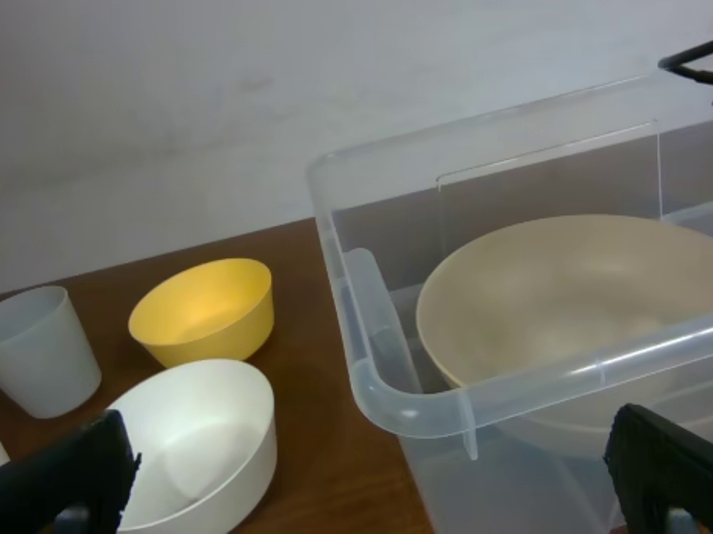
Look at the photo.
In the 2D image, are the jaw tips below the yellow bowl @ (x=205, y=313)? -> Yes.
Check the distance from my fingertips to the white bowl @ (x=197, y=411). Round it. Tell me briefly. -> Close to 28 cm.
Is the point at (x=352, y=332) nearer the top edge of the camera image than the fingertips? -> Yes.
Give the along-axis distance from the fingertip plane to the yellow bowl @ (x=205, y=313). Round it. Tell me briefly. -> 31 cm or so.
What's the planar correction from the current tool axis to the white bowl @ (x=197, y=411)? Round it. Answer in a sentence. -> Aligning the claw with the white bowl @ (x=197, y=411) in the gripper's own frame takes 12 cm left and 17 cm down.
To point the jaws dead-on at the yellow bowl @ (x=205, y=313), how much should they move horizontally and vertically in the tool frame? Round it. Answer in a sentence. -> Move the gripper 15 cm left and 17 cm down.
